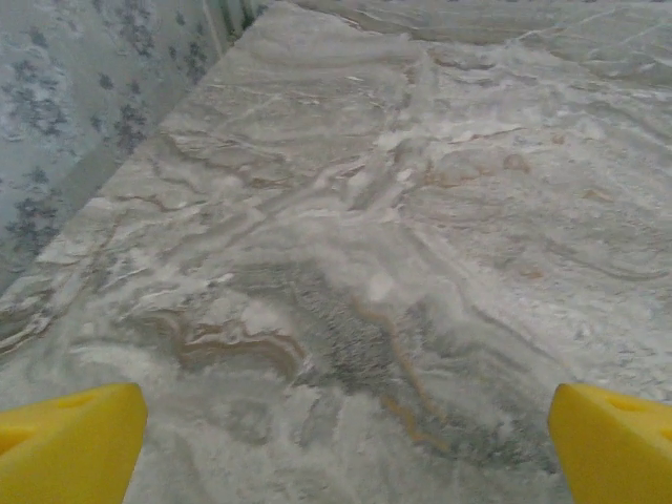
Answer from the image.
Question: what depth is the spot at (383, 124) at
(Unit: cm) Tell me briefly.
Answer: Looking through the camera, the spot at (383, 124) is about 26.2 centimeters away.

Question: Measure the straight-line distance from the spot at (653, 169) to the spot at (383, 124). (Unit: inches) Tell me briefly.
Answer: Going straight from the spot at (653, 169) to the spot at (383, 124) covers 5.9 inches.

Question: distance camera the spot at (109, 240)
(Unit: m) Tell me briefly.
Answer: The z-distance from the camera to the spot at (109, 240) is 0.220 meters.

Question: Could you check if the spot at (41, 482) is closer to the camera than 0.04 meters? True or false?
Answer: false

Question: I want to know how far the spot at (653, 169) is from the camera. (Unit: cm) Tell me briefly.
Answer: Measured from the camera, the spot at (653, 169) is 21.2 centimeters away.

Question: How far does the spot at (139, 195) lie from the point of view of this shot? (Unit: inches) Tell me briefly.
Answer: The spot at (139, 195) lies at roughly 9.5 inches from the camera.

